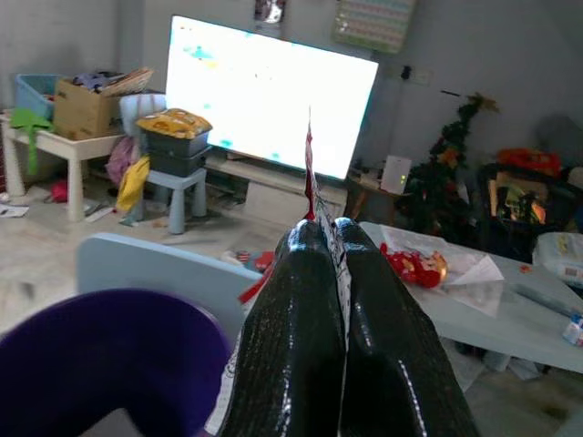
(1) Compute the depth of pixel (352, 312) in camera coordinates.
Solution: approx. 6.3 centimetres
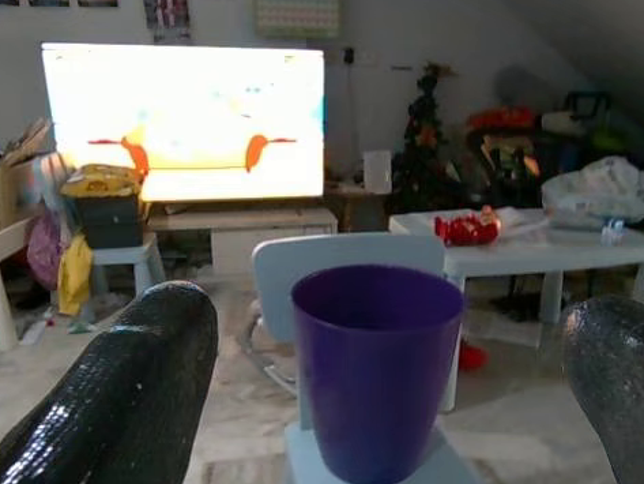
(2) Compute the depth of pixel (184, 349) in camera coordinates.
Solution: approx. 8.1 centimetres
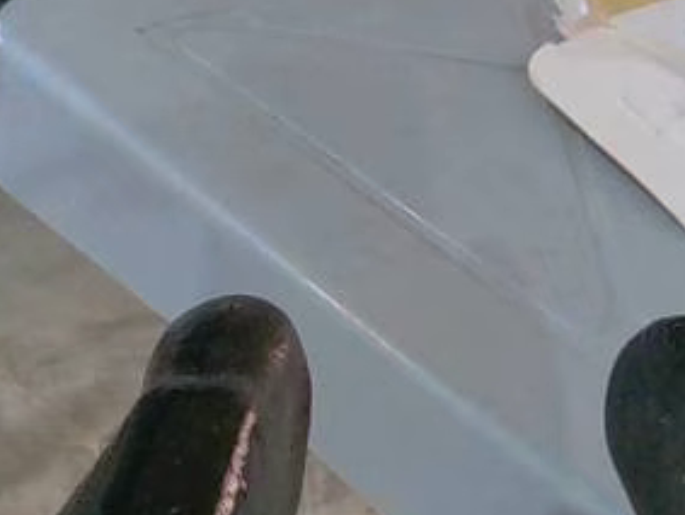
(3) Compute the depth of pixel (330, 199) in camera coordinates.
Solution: approx. 21.9 centimetres
